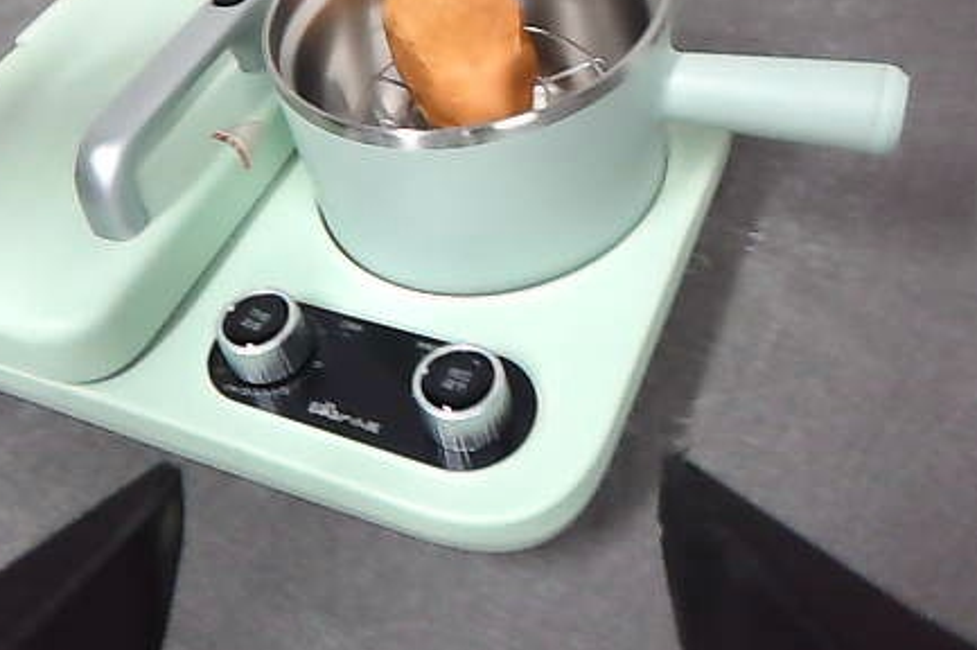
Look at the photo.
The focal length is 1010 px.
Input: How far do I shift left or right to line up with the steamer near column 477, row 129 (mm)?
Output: Right by 20 mm
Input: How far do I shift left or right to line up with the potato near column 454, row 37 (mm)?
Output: Right by 15 mm
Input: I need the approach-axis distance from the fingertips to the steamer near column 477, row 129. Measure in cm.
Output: 22.7 cm
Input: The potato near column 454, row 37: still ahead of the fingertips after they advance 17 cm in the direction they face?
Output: Yes
